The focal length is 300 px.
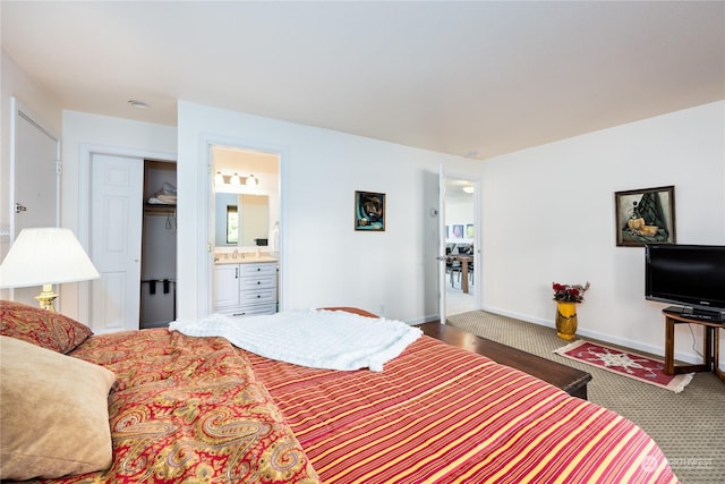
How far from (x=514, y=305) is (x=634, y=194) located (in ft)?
6.60

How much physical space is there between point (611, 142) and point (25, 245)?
5.19 meters

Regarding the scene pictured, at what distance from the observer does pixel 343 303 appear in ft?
11.9

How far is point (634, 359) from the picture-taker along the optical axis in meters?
2.96

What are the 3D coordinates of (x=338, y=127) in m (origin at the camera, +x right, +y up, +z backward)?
(-0.28, 1.32, -3.47)

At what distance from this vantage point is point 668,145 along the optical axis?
10.1 ft

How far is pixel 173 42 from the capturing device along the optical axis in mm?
1955

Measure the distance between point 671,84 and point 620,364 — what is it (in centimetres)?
248

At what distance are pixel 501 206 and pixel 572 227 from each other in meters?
1.05

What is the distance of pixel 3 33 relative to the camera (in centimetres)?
186

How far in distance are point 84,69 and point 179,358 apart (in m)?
2.43

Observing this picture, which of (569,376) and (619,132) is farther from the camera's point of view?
(619,132)

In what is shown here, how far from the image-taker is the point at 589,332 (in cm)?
366

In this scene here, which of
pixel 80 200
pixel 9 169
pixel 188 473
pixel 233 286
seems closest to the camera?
pixel 188 473

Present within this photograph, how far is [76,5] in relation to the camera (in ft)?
5.39

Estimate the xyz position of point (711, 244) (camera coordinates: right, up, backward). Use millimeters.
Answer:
(3287, -21, -2840)

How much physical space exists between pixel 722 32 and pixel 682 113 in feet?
4.88

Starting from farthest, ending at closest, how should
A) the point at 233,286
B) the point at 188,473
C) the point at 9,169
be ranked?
the point at 233,286 → the point at 9,169 → the point at 188,473

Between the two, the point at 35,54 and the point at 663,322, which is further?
the point at 663,322

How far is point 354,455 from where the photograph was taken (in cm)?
78

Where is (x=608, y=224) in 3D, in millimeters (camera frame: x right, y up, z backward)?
(2864, 198, -3510)

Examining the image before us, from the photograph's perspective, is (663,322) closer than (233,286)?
Yes

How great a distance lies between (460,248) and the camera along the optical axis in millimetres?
9078
